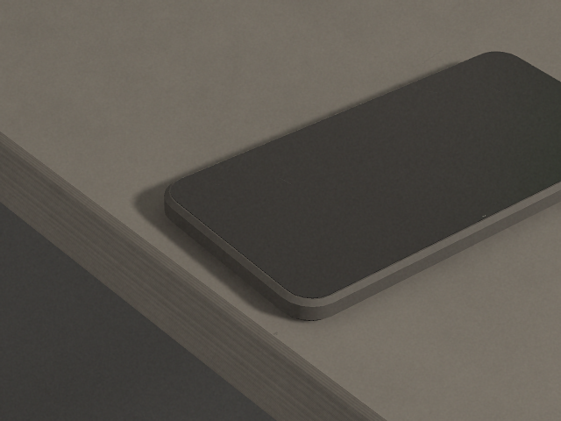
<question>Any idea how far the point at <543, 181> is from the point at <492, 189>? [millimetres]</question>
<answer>18 millimeters.</answer>
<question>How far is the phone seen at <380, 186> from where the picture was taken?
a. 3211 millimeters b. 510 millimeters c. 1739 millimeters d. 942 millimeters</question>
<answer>b</answer>
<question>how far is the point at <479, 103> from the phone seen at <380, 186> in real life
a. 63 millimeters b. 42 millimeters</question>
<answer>a</answer>
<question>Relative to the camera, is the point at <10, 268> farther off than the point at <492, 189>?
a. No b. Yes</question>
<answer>b</answer>
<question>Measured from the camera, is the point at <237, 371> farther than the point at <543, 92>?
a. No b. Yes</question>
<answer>a</answer>
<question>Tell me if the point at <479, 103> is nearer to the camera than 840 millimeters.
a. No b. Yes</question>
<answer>b</answer>
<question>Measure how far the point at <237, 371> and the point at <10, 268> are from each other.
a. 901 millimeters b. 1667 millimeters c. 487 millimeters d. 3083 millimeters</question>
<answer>a</answer>
